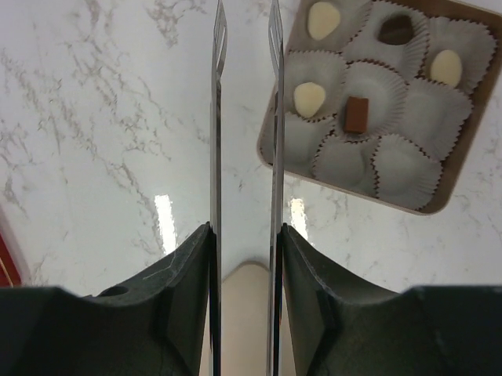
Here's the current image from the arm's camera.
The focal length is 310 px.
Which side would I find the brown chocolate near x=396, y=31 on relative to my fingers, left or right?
right
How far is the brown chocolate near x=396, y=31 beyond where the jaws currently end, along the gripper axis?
23.0 cm
